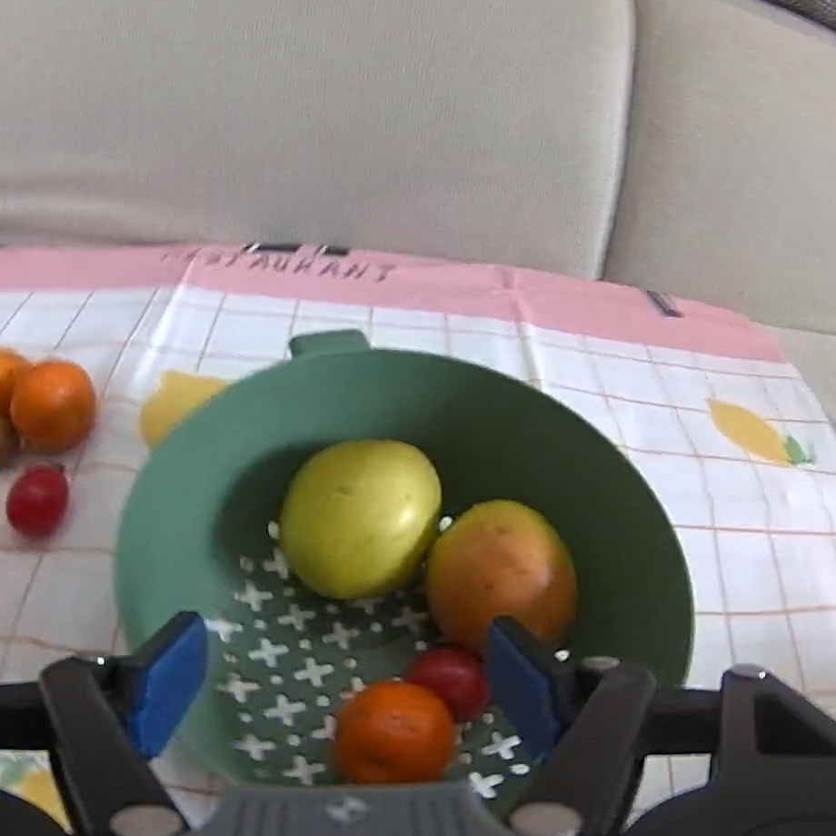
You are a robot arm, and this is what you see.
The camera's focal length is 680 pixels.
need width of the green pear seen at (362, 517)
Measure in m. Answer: 0.065 meters
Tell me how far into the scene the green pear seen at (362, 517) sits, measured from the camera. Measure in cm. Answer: 26.0 centimeters
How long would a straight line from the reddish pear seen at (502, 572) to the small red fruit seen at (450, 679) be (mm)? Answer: 47 millimeters
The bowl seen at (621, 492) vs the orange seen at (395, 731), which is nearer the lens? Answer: the orange
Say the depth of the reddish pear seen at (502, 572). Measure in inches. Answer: 9.8 inches
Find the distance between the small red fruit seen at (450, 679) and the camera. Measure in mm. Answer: 254 millimeters
